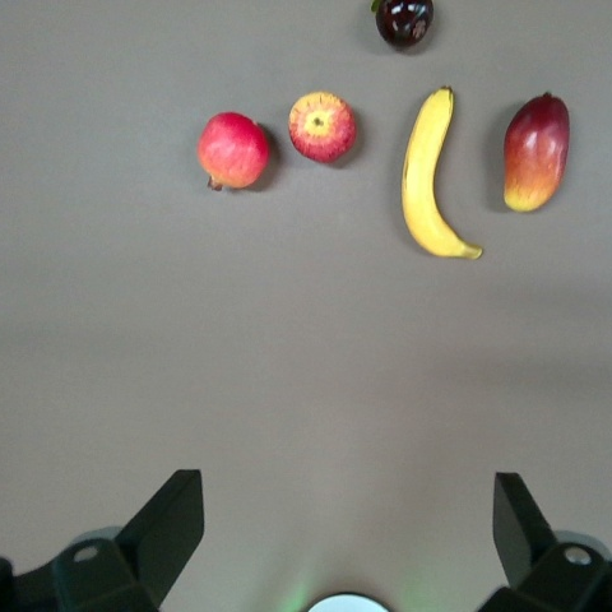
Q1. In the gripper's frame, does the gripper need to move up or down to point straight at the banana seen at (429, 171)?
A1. You'd move up.

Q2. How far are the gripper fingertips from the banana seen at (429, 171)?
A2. About 44.1 centimeters from the banana seen at (429, 171).

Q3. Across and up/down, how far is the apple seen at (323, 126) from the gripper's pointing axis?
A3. Move 4.9 centimeters to the left and 22.4 centimeters up.

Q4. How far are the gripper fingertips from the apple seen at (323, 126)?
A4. About 43.8 centimeters from the apple seen at (323, 126).

